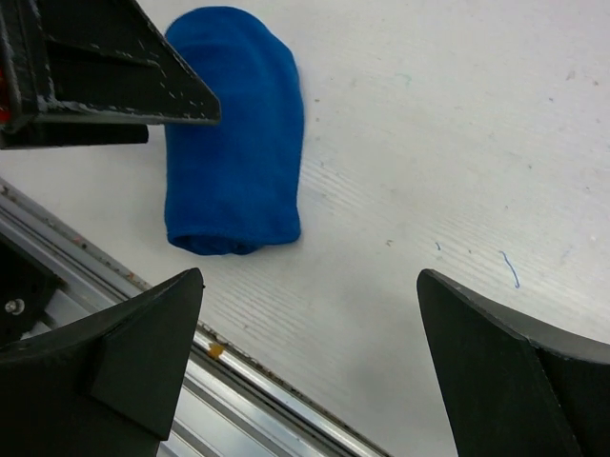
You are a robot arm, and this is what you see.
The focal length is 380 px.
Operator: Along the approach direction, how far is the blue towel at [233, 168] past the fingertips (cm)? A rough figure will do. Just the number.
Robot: 10
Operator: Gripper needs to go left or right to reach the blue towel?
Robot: left
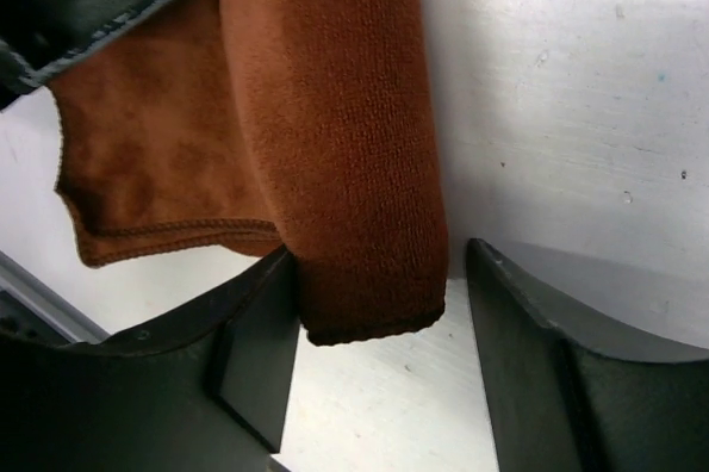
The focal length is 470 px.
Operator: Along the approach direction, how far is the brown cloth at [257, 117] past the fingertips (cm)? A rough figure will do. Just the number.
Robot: 2
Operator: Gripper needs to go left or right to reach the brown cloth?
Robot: left
